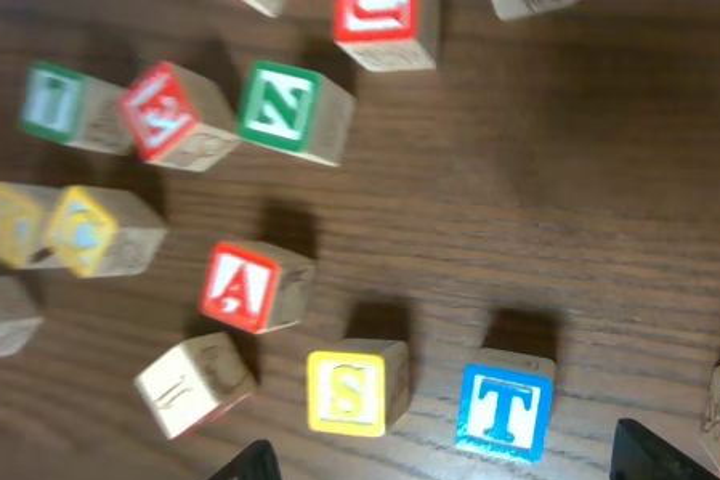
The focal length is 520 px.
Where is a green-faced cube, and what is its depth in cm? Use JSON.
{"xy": [295, 106], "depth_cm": 18.7}
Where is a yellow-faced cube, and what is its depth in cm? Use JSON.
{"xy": [360, 398], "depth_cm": 18.8}
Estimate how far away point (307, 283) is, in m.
0.219
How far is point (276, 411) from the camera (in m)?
0.233
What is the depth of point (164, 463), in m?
0.251
